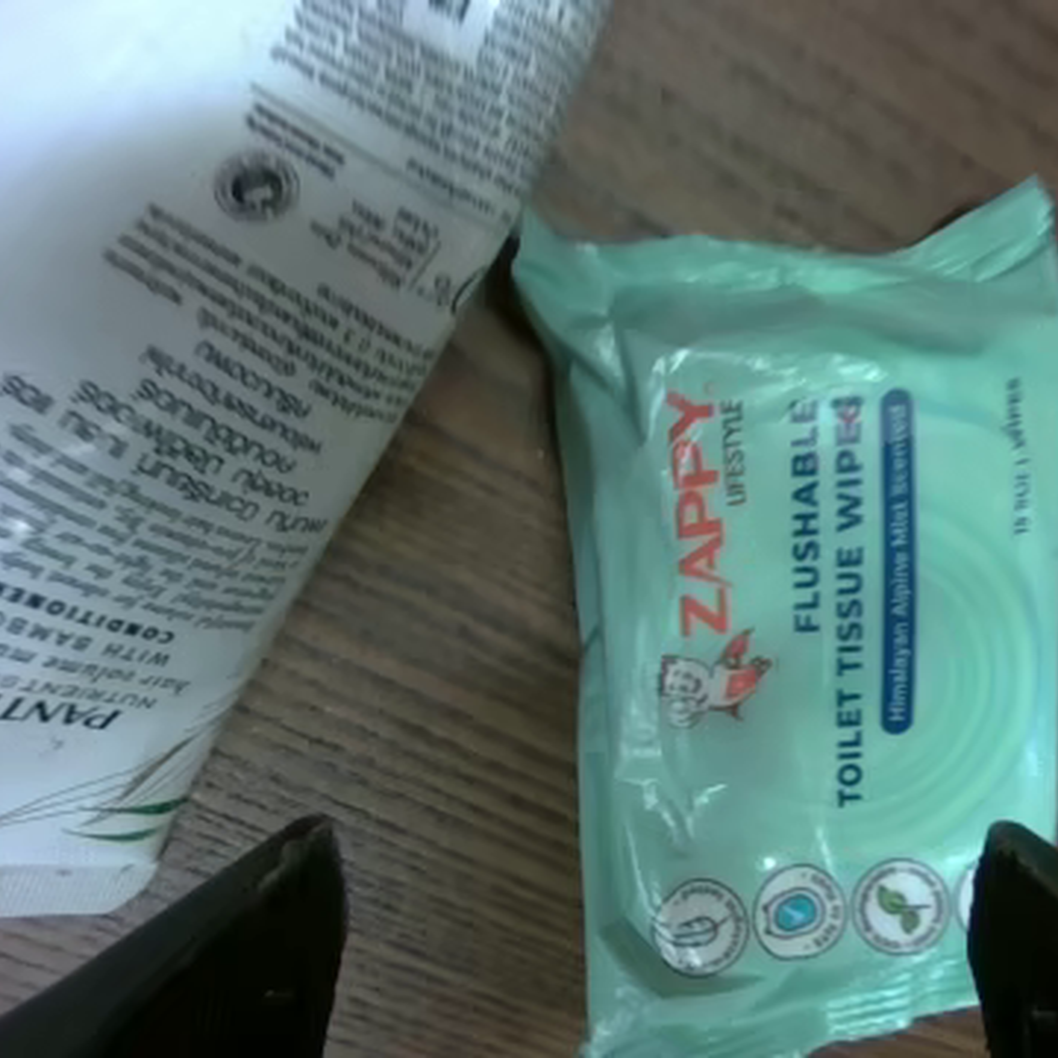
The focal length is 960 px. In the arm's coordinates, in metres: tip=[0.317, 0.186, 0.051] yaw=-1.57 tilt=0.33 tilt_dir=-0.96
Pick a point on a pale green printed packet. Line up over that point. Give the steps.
Pale green printed packet: pixel (815, 398)
Going straight down, the gripper lands at: (551, 658)
Gap right in the picture ≈ 0.031 m
Gap up in the picture ≈ 0.043 m
Picture right, in the arm's axes = (cos(yaw), sin(yaw)) = (cos(-1.57), sin(-1.57)) = (0.001, -1.000)
Picture up, in the arm's axes = (-sin(yaw), cos(yaw)) = (1.000, 0.001)
Move = gap right × picture right + gap up × picture up = 0.031 × (0.001, -1.000) + 0.043 × (1.000, 0.001) = (0.043, -0.031) m
Goal = tip + move = (0.317, 0.186) + (0.043, -0.031) = (0.360, 0.155) m
Length of the move = √(0.043² + (-0.031)²) = 0.053 m
Lined up before the move (within 0.02 m)? 0.053 ≥ 0.02, so no
